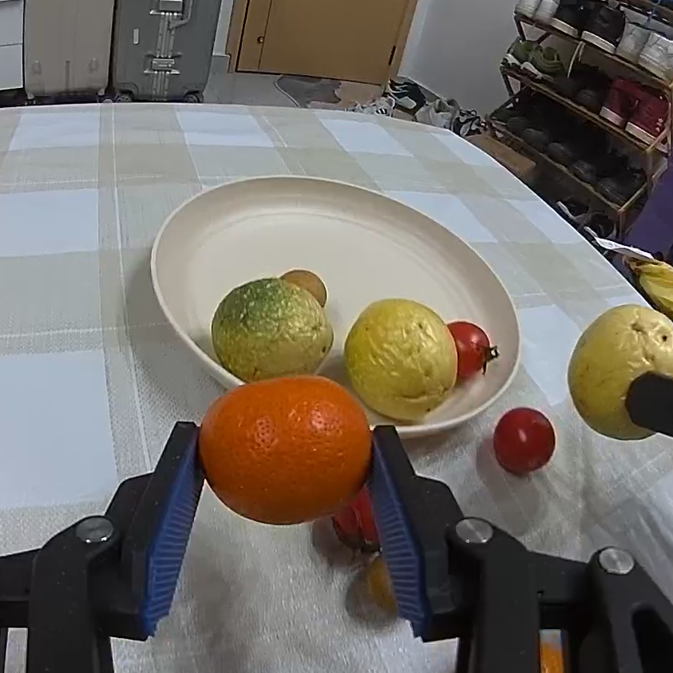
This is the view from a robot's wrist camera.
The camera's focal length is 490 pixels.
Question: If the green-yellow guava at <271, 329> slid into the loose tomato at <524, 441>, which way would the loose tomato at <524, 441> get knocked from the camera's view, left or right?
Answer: Right

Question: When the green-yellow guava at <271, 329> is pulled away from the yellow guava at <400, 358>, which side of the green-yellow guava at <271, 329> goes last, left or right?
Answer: Right

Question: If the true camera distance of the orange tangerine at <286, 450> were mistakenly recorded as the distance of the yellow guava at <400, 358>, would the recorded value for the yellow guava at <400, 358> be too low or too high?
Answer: Too low

